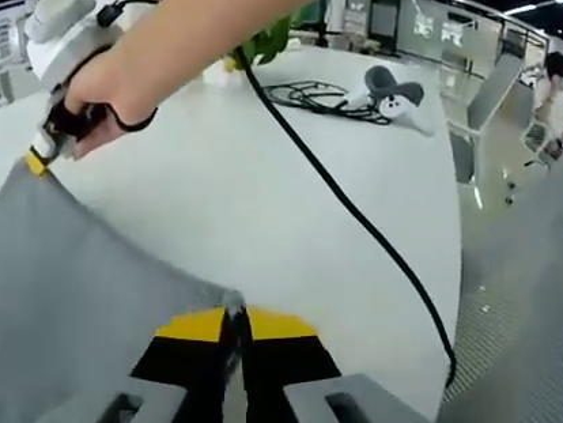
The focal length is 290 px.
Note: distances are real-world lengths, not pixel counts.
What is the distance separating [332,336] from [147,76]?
217 mm

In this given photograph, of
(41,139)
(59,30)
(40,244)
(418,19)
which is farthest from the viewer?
(418,19)

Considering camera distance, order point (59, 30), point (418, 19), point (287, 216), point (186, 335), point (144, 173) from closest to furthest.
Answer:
point (186, 335) < point (59, 30) < point (287, 216) < point (144, 173) < point (418, 19)

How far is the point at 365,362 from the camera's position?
0.19 meters

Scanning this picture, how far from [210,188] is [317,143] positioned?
20.4 cm

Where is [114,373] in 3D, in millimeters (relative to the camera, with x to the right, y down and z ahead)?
(-103, 110, 144)

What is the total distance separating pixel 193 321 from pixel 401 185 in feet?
1.15

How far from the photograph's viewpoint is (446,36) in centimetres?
439.1

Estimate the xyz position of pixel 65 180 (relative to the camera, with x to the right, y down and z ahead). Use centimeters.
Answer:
(-28.9, -3.5, 30.9)

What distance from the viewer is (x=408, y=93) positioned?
1.841 feet

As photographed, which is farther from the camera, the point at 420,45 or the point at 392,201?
the point at 420,45

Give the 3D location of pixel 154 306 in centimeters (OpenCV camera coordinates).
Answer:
(-9.0, 7.2, 18.9)

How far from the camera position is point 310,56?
3.888 ft

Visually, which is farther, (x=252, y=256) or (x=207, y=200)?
(x=207, y=200)

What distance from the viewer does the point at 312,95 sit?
0.66 m

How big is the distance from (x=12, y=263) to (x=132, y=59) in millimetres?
218

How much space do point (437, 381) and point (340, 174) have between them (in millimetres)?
283

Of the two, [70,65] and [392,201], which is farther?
[392,201]

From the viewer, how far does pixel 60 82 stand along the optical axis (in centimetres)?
15.5

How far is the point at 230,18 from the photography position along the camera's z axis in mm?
120

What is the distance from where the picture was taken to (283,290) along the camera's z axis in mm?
233

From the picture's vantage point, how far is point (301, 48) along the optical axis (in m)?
1.41

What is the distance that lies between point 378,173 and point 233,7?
0.33 meters
